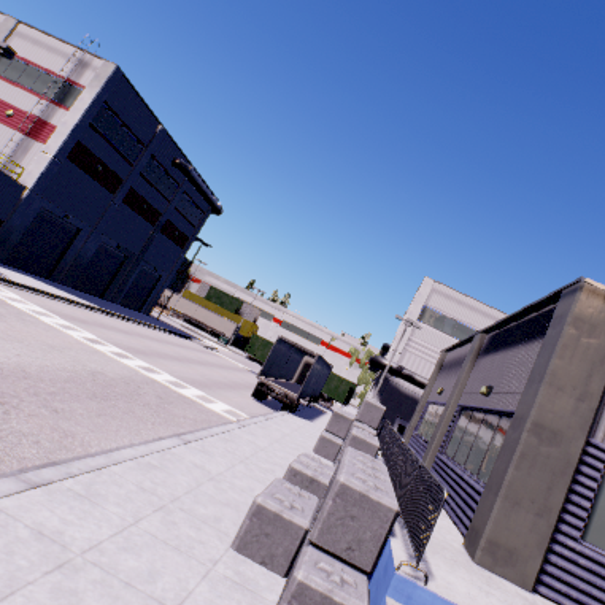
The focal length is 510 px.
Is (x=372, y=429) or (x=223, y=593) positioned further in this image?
(x=372, y=429)

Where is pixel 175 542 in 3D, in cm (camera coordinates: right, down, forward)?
(-170, 332, 770)

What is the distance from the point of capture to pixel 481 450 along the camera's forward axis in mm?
11511

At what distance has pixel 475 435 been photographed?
12499 mm

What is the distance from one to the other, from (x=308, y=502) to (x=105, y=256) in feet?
135

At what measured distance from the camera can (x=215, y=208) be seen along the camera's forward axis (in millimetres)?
57272

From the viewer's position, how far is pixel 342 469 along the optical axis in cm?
799

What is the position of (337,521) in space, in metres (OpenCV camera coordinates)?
(0.54, 2.98, 7.23)

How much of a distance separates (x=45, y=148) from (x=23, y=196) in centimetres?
339

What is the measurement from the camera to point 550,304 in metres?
10.4

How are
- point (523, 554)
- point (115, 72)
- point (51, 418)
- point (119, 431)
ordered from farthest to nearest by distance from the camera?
point (115, 72), point (119, 431), point (51, 418), point (523, 554)

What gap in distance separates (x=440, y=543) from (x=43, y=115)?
121ft

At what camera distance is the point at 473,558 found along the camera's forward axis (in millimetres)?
8045

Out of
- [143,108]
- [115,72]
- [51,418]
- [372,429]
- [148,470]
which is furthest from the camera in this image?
[143,108]

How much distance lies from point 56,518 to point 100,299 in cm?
4284

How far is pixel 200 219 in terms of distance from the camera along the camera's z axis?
5825 centimetres

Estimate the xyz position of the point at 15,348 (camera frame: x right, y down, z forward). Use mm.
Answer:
(-7973, 1219, 15746)

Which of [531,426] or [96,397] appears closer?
[531,426]

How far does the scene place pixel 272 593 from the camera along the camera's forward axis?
24.6 ft

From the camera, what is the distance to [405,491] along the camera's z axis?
8624 millimetres

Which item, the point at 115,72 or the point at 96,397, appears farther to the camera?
the point at 115,72

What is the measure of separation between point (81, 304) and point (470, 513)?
3128 cm

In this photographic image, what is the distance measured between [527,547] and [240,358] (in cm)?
6396
